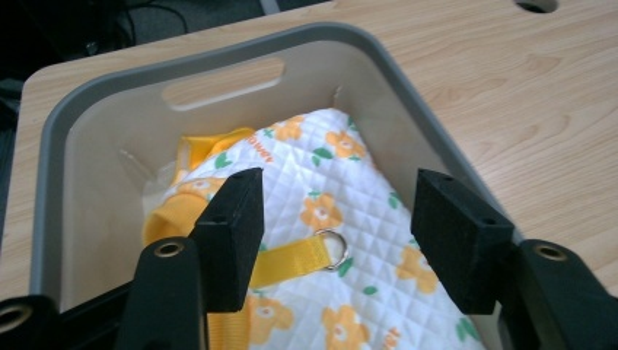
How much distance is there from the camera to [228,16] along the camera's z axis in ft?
4.692

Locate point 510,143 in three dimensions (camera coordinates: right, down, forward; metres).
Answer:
(0.169, -0.027, 0.264)

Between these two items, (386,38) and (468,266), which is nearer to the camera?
(468,266)

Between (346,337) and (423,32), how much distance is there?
31.1 cm

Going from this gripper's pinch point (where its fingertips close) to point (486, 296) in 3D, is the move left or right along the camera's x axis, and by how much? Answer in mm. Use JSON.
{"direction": "right", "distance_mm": 33}

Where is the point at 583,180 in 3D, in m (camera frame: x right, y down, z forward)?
(0.215, 0.004, 0.246)

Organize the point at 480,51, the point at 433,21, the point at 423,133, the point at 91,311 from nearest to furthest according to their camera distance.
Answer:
the point at 91,311, the point at 423,133, the point at 480,51, the point at 433,21

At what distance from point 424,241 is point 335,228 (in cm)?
10.9

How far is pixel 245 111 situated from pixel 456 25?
262mm

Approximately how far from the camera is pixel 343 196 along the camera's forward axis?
20.2cm

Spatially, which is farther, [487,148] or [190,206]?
[487,148]

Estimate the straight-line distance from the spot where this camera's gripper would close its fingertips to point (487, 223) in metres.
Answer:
0.052

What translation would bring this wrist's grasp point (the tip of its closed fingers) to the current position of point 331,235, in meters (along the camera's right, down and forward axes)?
(0.005, 0.031, 0.088)

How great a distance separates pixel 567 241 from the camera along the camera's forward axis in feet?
0.727

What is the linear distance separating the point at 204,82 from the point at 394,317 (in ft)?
0.617

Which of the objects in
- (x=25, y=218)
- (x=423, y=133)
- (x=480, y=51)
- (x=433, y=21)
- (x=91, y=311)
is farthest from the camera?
(x=433, y=21)

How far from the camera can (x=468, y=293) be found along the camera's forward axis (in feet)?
0.250

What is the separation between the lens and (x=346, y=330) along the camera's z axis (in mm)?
171

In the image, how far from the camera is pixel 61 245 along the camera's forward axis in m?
0.141

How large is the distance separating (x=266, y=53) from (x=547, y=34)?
1.039 ft

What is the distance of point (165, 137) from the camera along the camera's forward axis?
224mm

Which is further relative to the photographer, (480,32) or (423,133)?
(480,32)

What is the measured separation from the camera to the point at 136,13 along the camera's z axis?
1455 mm

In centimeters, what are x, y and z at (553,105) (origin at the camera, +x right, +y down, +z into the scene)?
(22.1, -6.3, 28.4)

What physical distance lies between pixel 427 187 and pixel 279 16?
32.4cm

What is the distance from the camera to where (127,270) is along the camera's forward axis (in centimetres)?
18.4

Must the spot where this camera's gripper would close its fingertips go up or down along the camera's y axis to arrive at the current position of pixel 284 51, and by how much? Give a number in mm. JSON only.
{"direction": "up", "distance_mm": 89}
